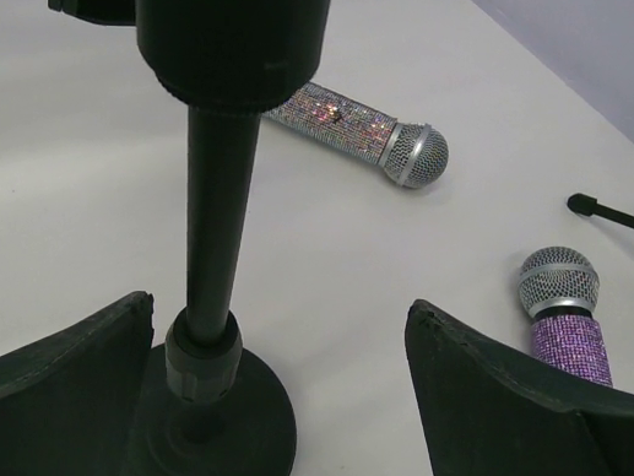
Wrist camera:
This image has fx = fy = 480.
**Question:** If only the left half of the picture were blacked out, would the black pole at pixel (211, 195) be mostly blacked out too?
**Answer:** Yes

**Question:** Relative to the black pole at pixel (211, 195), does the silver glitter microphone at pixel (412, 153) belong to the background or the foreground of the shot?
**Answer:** The background

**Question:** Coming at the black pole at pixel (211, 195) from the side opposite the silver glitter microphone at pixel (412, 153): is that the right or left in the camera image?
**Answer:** Left

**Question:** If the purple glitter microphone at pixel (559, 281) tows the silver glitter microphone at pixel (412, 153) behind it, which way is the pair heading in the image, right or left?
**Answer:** Right

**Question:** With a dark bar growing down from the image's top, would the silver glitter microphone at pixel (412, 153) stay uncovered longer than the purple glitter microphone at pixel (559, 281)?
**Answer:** No

